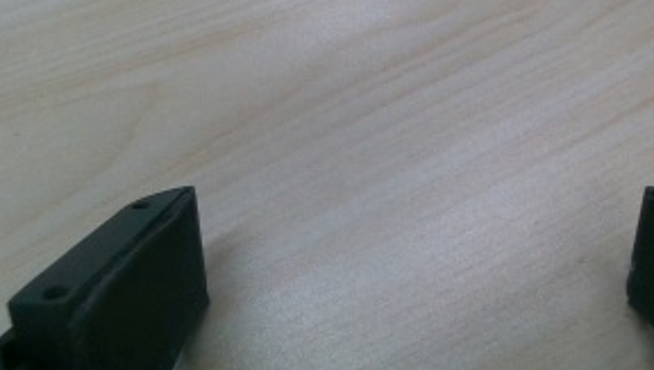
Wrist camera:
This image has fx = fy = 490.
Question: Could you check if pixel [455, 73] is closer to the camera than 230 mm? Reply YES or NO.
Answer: YES.

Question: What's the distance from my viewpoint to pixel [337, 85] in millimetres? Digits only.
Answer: 138

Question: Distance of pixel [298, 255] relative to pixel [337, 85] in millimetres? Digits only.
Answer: 50

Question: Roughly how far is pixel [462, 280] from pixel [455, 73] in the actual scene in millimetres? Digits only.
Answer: 60

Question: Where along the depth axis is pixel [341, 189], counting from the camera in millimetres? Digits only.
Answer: 124

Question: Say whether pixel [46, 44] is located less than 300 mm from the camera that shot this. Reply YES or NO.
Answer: YES.

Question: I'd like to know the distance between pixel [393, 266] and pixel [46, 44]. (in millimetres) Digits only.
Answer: 122

